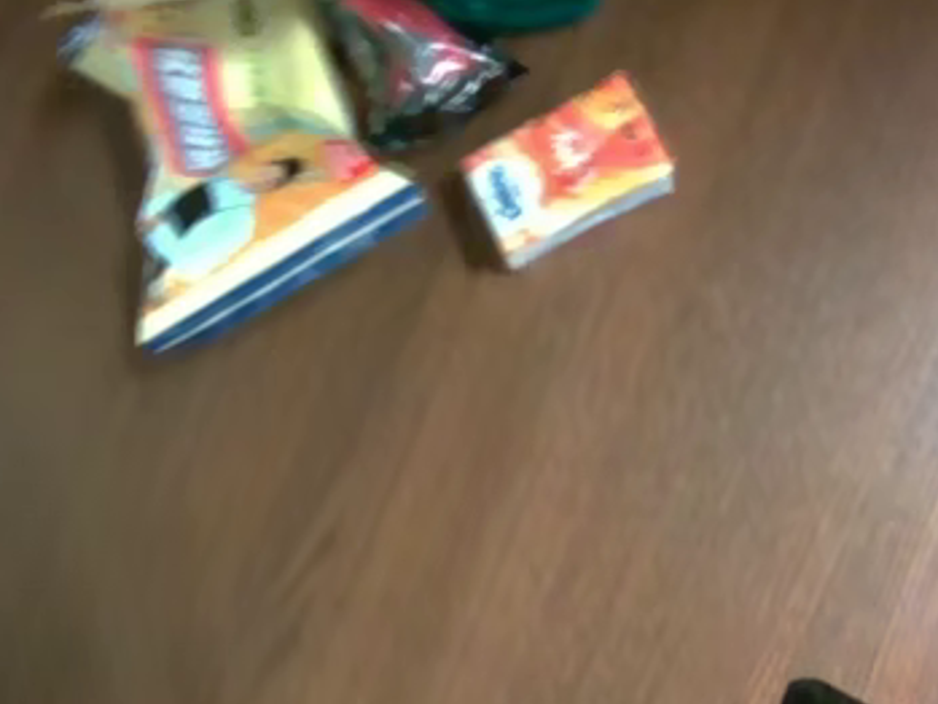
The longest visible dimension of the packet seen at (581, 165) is 7.4 centimetres.
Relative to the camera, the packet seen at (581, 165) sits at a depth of 35.8 centimetres.
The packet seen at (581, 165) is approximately 5.0 centimetres in width.
